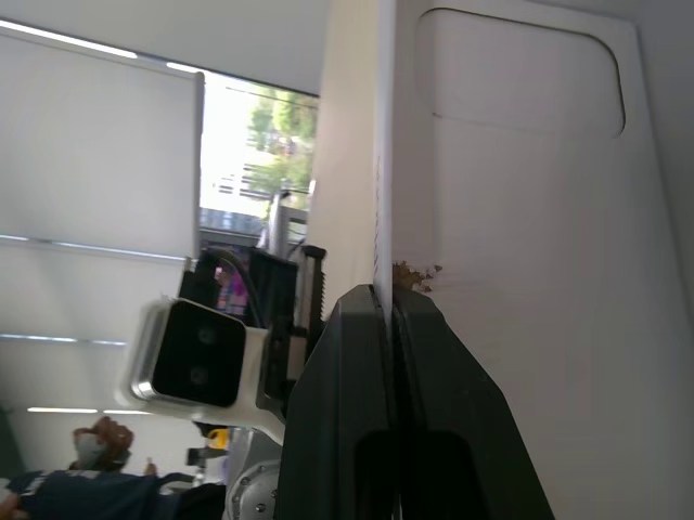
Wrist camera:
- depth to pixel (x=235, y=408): 19.4 cm.
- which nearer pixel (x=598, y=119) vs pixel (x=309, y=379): Pixel (x=309, y=379).
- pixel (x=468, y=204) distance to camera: 13.2 cm.
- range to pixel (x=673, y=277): 13.8 cm.
